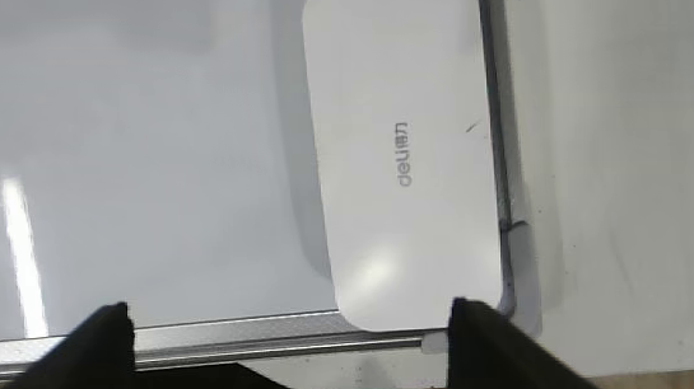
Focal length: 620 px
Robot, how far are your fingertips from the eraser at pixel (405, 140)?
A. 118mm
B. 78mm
A.
